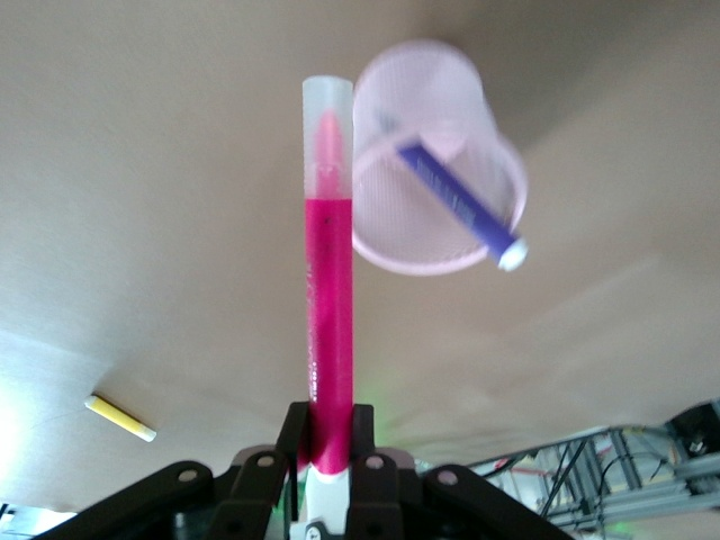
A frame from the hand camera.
Query: Find the distance between point (x=286, y=215) and the camera. No need to be exact.
Result: approx. 33 cm
Query: Where in the image can you see the yellow pen?
Result: (x=119, y=417)
Query: Do you have the dark purple pen in sight? True or false?
Result: true
Query: Say the depth of point (x=420, y=38). No need to be exact.
Result: approx. 24 cm
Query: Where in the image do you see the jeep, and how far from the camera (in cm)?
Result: not in this picture
Query: Of point (x=531, y=396) and the magenta pen at (x=329, y=303), which is a longer way from the camera?
Result: point (x=531, y=396)
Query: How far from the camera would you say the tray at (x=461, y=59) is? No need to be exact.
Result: not visible
